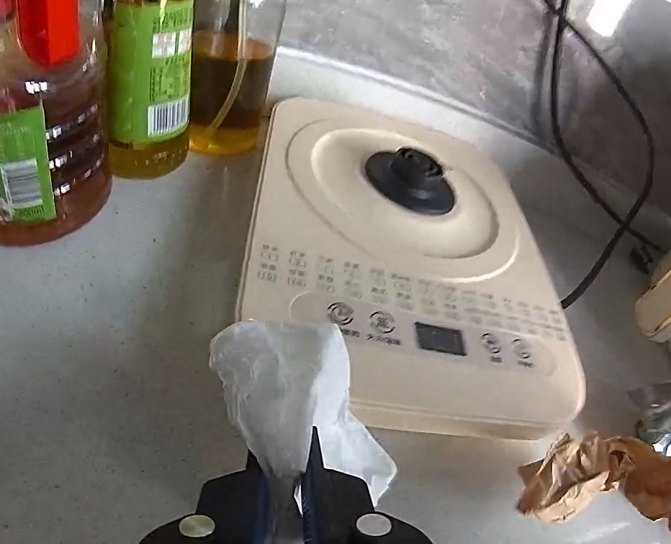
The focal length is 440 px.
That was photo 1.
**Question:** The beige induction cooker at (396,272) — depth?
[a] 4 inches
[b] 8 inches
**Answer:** b

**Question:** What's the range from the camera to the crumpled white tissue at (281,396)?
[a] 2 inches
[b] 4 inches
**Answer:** b

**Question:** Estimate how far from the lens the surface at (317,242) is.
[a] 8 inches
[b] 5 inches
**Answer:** a

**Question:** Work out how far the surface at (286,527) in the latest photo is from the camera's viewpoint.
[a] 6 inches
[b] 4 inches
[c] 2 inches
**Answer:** b

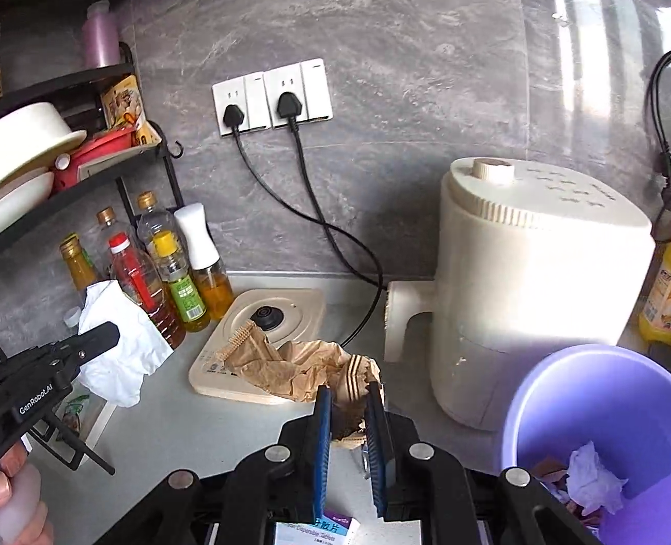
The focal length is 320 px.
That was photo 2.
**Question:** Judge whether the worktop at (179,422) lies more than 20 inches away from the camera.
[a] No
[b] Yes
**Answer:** a

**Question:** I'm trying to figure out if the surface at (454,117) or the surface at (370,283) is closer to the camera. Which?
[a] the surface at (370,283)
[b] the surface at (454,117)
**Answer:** b

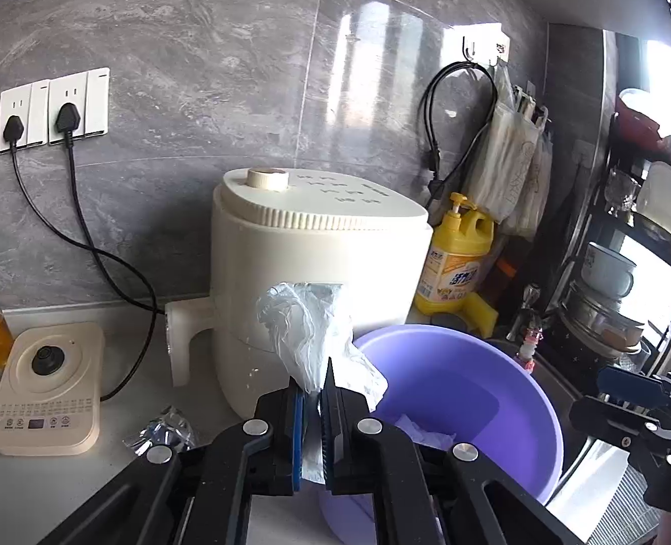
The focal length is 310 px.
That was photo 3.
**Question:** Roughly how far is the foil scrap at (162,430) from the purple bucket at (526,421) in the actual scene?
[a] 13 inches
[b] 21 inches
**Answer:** a

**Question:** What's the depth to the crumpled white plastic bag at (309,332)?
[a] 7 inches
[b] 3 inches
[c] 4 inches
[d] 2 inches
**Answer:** c

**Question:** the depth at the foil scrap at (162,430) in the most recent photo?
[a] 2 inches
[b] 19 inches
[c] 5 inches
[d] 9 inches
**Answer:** d

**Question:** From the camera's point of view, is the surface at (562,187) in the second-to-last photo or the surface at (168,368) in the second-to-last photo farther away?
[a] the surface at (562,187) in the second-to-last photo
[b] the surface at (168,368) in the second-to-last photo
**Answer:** b

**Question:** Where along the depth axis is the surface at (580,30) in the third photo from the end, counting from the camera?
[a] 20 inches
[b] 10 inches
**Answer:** b

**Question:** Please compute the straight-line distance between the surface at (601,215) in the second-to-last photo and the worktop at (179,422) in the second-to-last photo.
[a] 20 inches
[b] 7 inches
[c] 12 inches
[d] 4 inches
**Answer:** a

